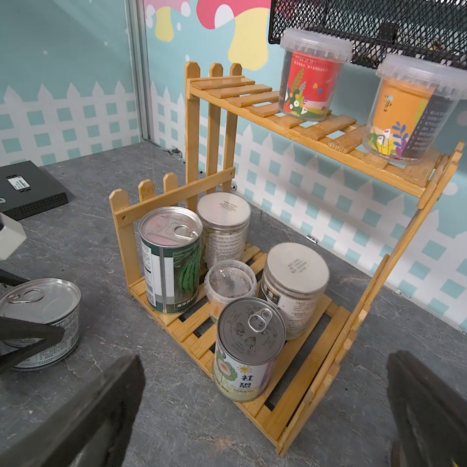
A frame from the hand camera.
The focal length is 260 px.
Operator: what's the forward distance to the small jar located at (230, 283) from the fingertips along the approach axis
Robot: ~22.2 cm.
Operator: The gripper should point straight at the red jar located at (312, 78). How far must it move in each in-plane direction?
Robot: Right: 4.3 cm, then up: 9.4 cm.
Operator: The red jar located at (312, 78): how far in front of the fingers, along the direction the hand points?
Robot: ~21.7 cm.
Operator: is the small jar located at (230, 283) more right than the gripper fingers
Reply YES or NO.
Robot: NO.
